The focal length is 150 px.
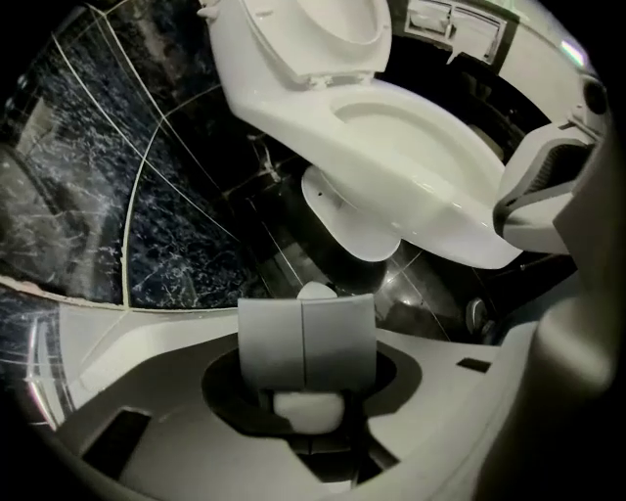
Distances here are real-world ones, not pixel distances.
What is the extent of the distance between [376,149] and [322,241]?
1.285ft

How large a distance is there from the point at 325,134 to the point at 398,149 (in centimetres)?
32.4

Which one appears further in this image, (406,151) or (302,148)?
(406,151)

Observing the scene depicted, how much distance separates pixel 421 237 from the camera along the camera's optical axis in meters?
0.156

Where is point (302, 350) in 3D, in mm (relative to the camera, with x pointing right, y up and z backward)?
(-5, -62, -78)

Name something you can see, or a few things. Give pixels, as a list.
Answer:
- white brush (309, 410)

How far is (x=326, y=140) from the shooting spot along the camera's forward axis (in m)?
0.154

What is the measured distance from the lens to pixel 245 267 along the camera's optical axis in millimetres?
366

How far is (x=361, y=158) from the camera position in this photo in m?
0.138

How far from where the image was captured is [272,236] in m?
0.539

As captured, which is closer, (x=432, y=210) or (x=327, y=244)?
(x=432, y=210)

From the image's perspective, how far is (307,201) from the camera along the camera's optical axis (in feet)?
1.862

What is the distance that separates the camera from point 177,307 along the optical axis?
0.106 metres

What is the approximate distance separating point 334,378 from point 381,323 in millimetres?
435

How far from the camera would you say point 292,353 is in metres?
0.078

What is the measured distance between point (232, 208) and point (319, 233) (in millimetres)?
402

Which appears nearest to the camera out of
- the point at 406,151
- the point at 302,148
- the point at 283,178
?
the point at 302,148

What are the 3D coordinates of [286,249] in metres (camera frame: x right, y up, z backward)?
(-0.087, -0.002, -0.519)
